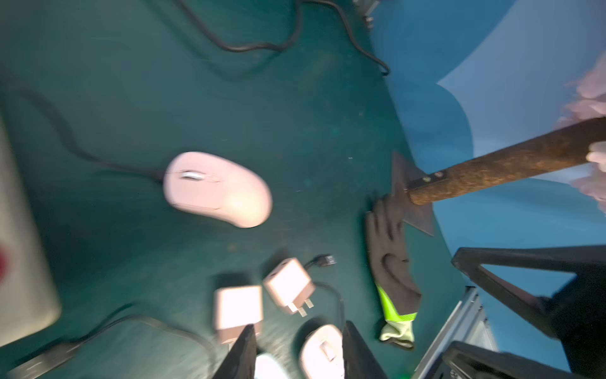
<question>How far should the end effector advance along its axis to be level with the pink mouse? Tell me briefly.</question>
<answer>About 13.2 cm, forward only.</answer>
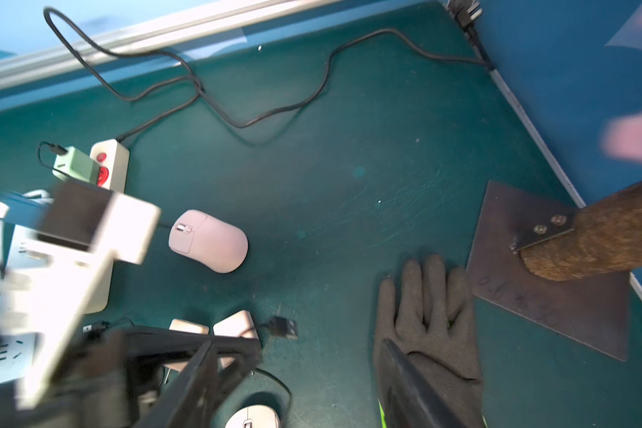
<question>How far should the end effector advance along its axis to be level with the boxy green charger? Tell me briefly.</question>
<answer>About 28.7 cm, forward only.</answer>
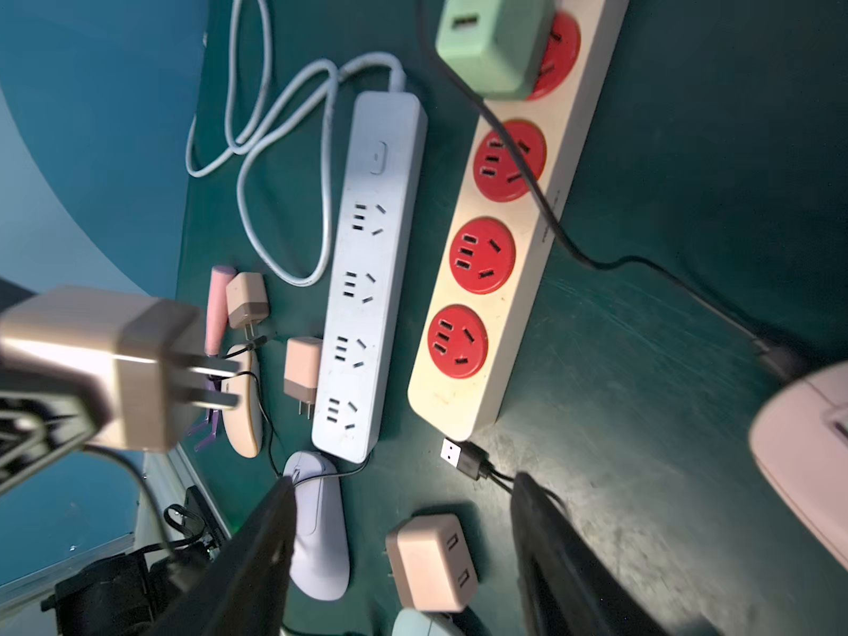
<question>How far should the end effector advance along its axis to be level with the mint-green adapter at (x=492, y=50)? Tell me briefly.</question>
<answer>About 9.8 cm, forward only.</answer>
